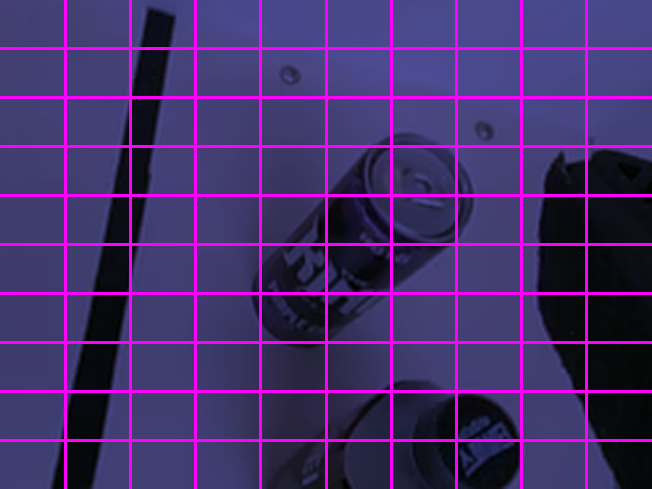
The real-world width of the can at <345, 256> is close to 5.1 cm.
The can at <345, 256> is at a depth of 48.5 cm.
